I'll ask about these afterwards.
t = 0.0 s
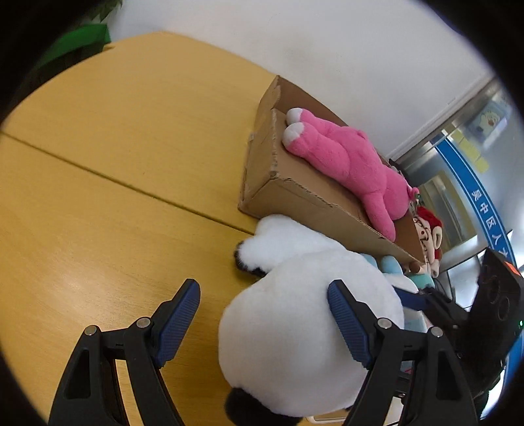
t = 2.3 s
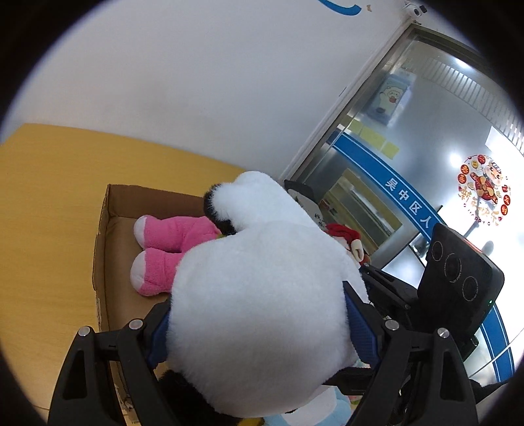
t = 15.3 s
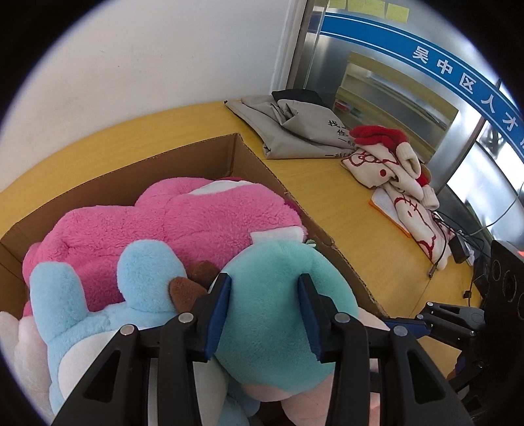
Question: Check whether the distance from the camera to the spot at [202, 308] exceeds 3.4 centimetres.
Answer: Yes.

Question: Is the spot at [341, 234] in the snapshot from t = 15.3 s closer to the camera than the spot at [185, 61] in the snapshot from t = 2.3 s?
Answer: Yes.

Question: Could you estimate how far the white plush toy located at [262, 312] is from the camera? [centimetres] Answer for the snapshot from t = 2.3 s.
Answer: 8.4 centimetres.

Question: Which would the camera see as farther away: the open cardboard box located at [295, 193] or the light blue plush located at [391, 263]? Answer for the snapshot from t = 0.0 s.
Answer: The light blue plush.

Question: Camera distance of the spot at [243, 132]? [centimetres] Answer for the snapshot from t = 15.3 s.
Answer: 45.4 centimetres.

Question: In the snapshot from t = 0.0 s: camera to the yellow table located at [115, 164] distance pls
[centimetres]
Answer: 16.5 centimetres.

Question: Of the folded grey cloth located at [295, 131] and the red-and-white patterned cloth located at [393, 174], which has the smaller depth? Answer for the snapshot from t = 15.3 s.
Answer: The red-and-white patterned cloth.

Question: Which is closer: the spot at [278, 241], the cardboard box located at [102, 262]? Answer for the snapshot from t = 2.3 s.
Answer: The spot at [278, 241].

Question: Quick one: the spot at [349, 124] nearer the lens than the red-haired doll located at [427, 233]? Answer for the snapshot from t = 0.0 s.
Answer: No.

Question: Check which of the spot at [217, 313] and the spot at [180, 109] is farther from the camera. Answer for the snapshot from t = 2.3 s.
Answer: The spot at [180, 109].

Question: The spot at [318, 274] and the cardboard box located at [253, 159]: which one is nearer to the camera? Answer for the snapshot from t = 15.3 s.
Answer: The spot at [318, 274].

